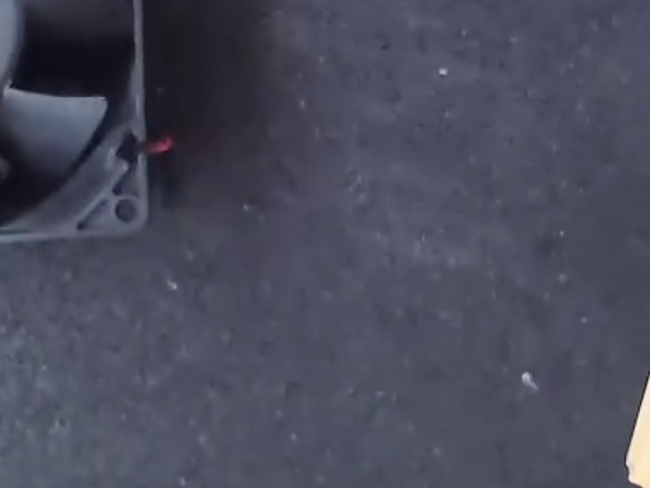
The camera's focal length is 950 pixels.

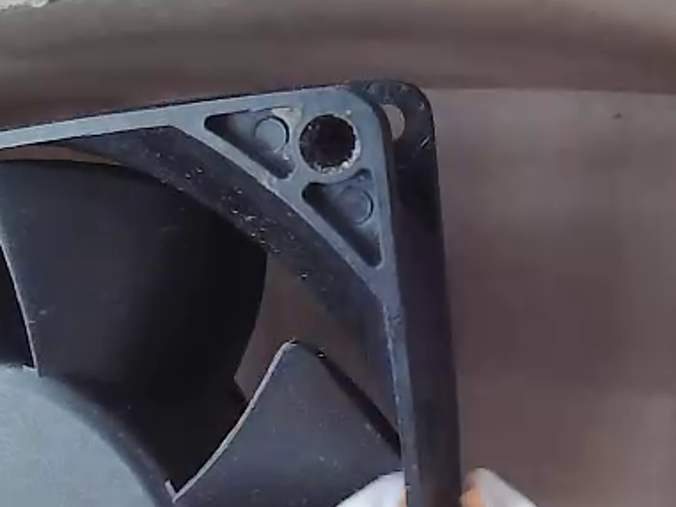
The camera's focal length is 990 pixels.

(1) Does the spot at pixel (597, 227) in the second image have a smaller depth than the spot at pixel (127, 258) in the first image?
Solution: yes
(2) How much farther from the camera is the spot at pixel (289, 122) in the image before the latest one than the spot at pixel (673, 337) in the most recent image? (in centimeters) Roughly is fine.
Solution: 5
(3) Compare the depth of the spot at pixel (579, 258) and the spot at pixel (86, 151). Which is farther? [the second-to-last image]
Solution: spot at pixel (579, 258)
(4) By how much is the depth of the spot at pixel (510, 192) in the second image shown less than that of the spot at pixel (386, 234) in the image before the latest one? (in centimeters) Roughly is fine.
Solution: 5
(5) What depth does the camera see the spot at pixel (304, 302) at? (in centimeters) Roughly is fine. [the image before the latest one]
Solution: 23
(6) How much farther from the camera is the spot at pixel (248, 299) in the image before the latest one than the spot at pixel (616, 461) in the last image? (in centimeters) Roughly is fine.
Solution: 5
